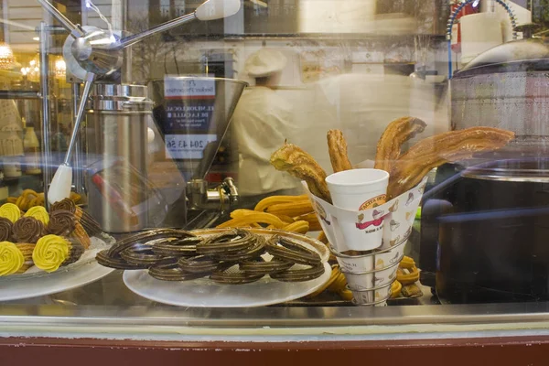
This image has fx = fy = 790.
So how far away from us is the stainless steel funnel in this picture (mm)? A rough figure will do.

1548 millimetres

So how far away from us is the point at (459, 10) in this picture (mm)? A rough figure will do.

1526 millimetres

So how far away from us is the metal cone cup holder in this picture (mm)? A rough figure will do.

993 millimetres

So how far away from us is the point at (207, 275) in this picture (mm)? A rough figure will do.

1045 millimetres

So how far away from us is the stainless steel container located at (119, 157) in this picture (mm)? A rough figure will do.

1345 millimetres

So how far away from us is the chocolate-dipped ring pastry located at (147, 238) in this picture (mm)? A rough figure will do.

1072 millimetres

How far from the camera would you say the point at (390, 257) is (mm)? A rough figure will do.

1023 millimetres

